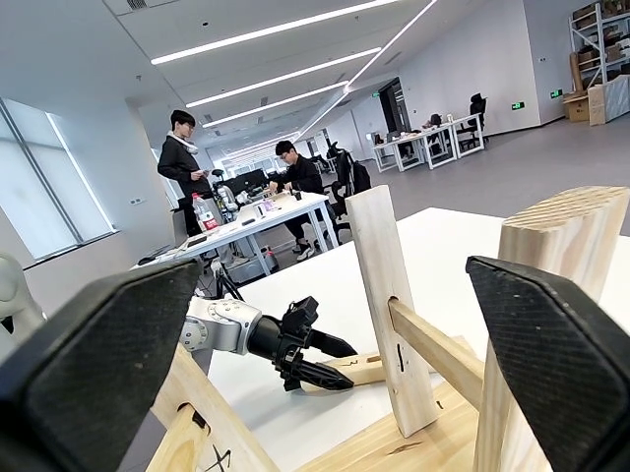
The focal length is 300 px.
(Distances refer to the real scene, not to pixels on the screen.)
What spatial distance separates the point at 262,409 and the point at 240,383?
86 mm

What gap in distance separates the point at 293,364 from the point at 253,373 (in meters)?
0.137

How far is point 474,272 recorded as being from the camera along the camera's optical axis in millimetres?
93

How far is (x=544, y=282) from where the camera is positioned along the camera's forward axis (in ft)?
0.218

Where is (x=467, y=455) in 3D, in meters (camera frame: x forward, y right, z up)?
(0.243, 0.113, -0.168)

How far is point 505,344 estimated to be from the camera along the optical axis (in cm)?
7.9

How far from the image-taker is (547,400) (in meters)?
0.065

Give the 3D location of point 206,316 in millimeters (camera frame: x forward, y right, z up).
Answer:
(385, -157, -86)

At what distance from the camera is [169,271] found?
81 mm

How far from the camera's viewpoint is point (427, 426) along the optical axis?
276 millimetres

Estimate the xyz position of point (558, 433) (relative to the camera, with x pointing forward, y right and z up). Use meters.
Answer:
(0.062, 0.048, -0.039)

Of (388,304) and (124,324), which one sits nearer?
(124,324)

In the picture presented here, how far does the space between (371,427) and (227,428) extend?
0.456 ft

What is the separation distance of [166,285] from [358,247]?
0.566ft

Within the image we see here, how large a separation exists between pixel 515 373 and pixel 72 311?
99 mm

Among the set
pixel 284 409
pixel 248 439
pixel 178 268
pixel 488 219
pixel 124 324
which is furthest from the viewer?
pixel 488 219

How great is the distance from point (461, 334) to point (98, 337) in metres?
0.408

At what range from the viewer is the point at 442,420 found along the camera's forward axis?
0.913 feet

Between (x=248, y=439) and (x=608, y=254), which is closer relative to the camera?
(x=608, y=254)

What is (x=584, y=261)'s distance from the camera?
9.6 centimetres

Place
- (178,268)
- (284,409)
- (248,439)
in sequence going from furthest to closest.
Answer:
1. (284,409)
2. (248,439)
3. (178,268)

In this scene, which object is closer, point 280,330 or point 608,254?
point 608,254

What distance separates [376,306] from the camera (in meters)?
0.243
